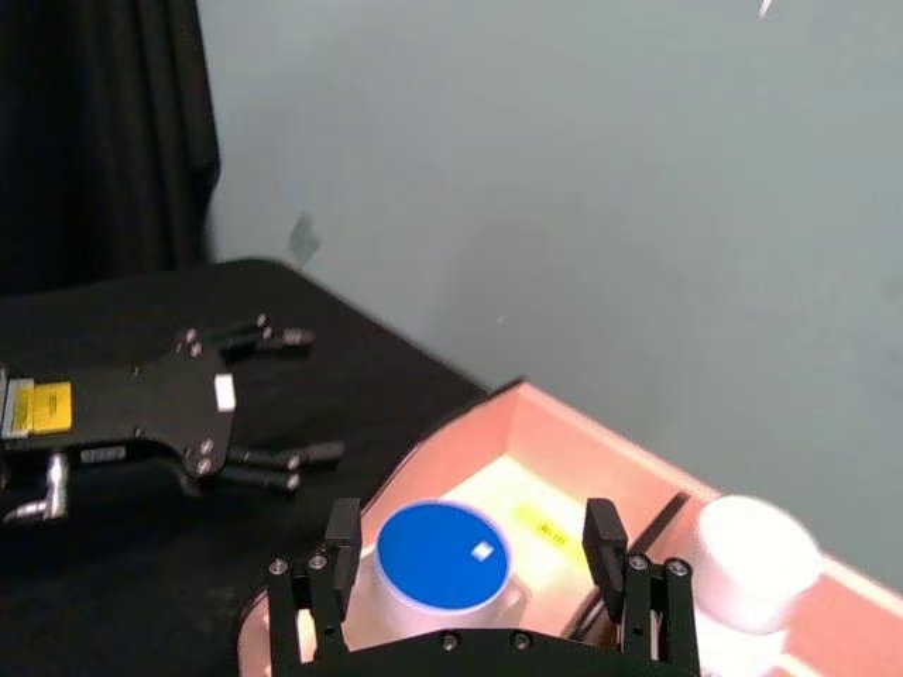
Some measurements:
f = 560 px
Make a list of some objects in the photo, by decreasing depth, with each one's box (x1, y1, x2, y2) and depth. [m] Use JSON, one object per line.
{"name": "black curtain", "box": [0, 0, 219, 296], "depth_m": 0.772}
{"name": "pink box", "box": [363, 384, 903, 677], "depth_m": 0.239}

